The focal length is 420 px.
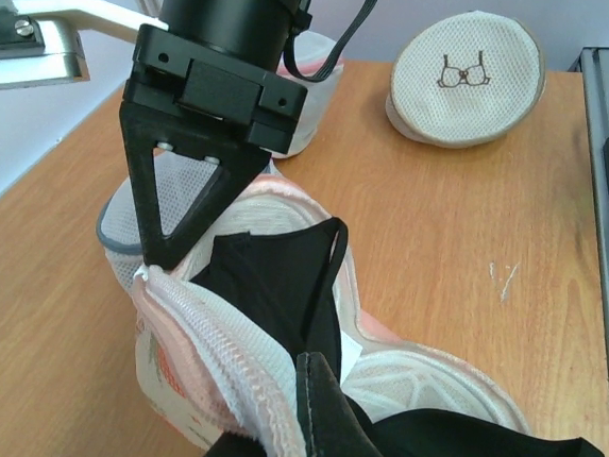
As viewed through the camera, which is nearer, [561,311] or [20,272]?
[561,311]

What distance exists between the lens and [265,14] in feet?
0.56

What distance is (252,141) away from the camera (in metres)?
0.17

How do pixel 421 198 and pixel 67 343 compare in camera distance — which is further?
pixel 421 198

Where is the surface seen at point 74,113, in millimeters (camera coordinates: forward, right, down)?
(666, -377, -189)

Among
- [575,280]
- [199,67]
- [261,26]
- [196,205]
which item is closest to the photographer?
[199,67]

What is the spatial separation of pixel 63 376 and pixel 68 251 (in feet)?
0.52

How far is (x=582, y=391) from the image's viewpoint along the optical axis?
12.19 inches

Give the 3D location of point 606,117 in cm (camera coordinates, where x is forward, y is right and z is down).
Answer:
(50.3, 35.9, -13.2)

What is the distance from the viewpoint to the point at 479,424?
0.26 m

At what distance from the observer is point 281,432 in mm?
64

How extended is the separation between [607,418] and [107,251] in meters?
0.40

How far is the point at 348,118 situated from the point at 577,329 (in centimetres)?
36.3

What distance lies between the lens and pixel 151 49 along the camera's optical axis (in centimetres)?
14.5

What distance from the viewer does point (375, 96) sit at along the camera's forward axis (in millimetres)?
598

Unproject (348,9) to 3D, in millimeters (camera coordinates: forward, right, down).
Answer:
(666, 70, -352)

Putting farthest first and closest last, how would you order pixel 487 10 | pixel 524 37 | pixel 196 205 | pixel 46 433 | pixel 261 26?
1. pixel 487 10
2. pixel 524 37
3. pixel 46 433
4. pixel 196 205
5. pixel 261 26

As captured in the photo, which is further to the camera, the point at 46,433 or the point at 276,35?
the point at 46,433

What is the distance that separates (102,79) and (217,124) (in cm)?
64.8

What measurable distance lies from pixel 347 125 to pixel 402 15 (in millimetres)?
236

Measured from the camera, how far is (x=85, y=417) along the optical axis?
0.34 metres

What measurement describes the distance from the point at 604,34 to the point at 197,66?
663 mm

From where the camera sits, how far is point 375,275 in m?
0.40
